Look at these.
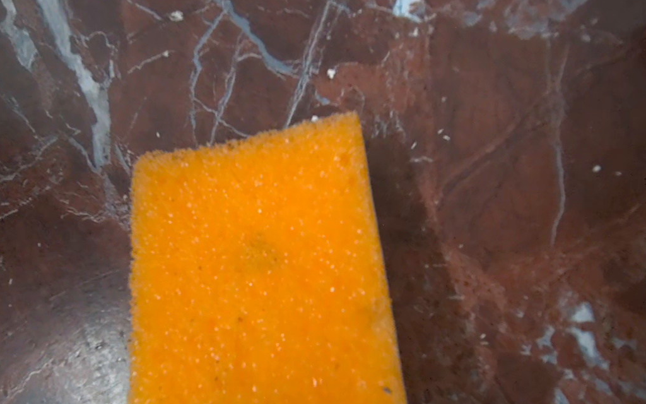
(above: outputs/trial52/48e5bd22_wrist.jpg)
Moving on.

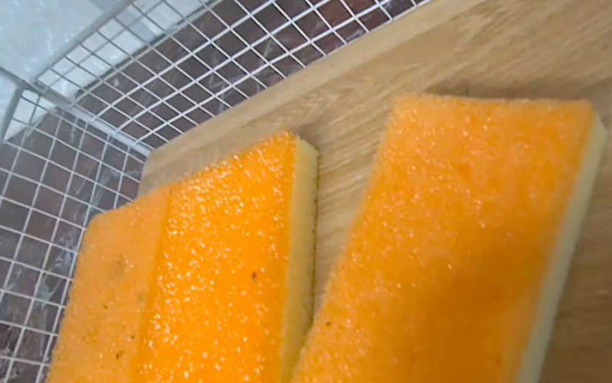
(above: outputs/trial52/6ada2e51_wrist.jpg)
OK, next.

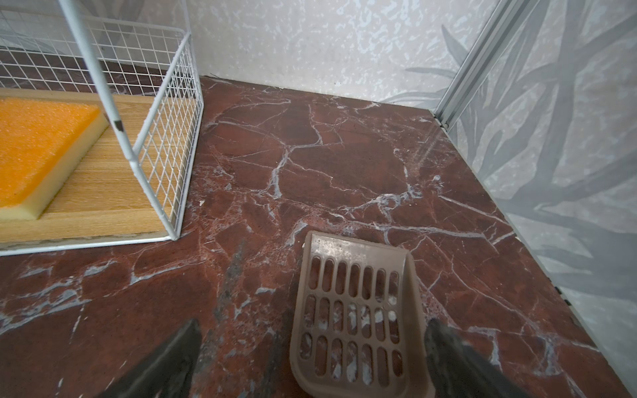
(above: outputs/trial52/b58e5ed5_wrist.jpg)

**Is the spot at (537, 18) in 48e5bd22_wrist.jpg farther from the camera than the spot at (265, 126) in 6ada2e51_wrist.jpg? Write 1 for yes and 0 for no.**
0

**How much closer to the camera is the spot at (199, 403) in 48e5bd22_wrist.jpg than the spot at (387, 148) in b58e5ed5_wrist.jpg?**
8.8 inches

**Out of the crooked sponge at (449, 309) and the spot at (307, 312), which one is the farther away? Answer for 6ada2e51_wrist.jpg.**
the spot at (307, 312)

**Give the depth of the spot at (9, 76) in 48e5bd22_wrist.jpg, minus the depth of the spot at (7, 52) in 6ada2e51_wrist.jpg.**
-14.8 inches

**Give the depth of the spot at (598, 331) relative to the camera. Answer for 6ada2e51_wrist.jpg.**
approx. 4.8 inches

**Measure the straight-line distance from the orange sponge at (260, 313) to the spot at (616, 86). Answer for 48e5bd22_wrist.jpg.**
approx. 5.2 inches

